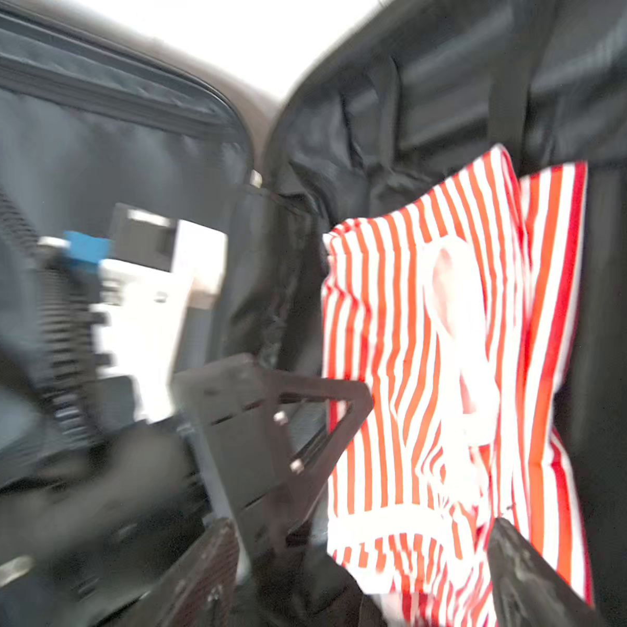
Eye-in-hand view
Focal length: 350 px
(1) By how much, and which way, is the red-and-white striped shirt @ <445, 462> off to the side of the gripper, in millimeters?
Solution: I'd say 55 mm to the right.
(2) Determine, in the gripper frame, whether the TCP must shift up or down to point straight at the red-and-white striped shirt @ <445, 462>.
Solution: Move the gripper down.
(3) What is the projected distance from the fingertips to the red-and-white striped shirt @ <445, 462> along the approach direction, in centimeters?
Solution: Around 8.6 cm forward.
